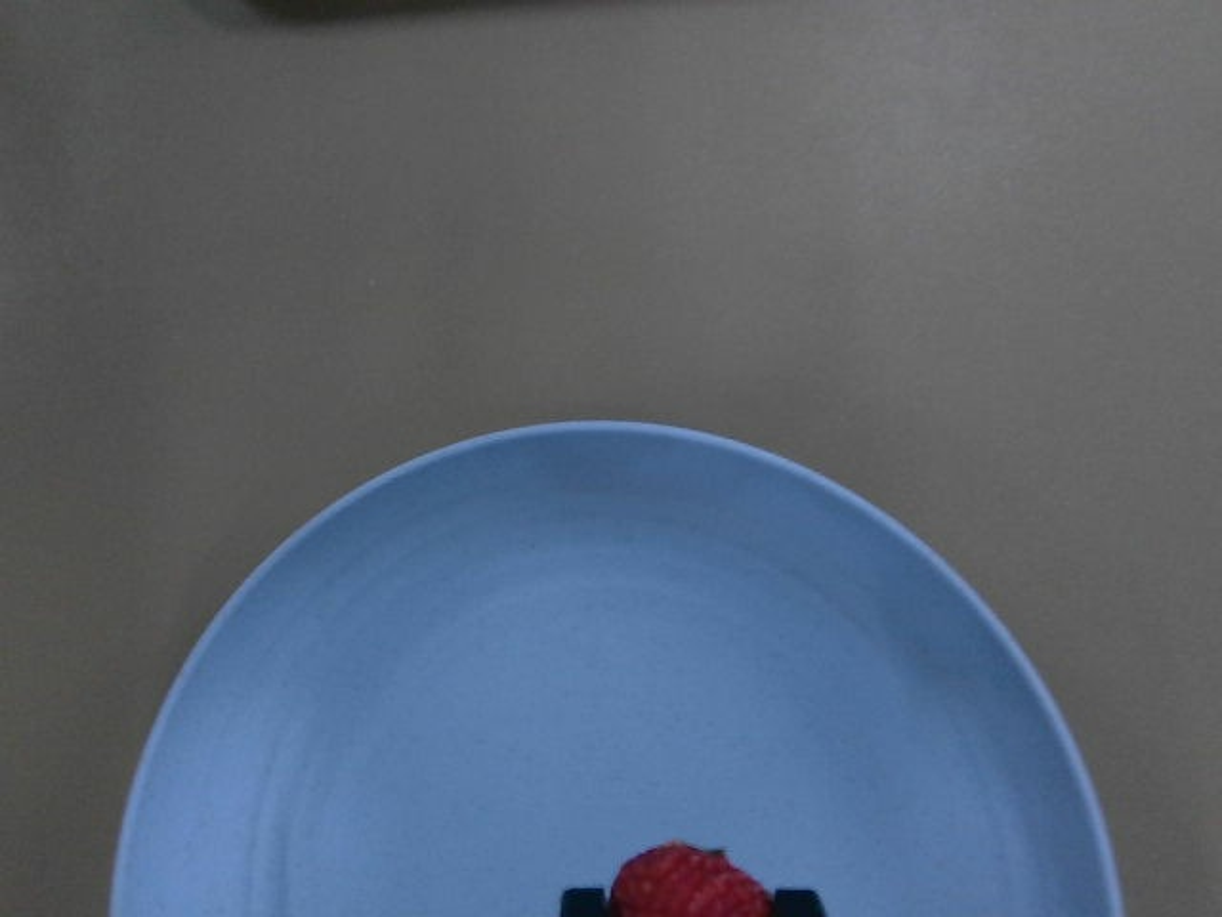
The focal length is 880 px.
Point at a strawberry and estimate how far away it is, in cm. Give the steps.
Pixel: (673, 879)
Endpoints: (615, 878), (753, 878)
Span in pixels = 753 - 615 = 138 px
Physical span ≈ 2.2 cm
Depth = focal length · physical span / span in pixels = 880 · 2.2 / 138 = 14.0 cm
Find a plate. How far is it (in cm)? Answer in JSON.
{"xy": [562, 648], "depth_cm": 23.1}
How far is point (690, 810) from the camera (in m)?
0.221
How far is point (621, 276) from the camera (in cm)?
25.2
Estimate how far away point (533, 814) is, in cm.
22.5
